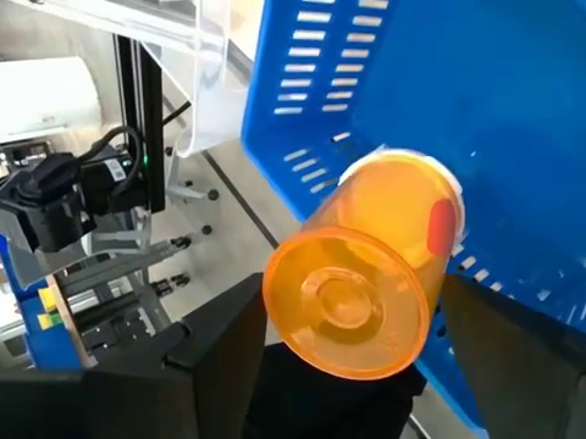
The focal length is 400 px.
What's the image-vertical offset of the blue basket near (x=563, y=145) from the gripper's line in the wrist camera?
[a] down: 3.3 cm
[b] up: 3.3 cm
b
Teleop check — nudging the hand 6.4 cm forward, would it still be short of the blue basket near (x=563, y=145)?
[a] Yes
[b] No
b
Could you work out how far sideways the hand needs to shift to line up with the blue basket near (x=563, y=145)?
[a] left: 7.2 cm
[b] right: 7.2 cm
b
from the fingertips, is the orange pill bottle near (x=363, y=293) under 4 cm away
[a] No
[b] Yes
b
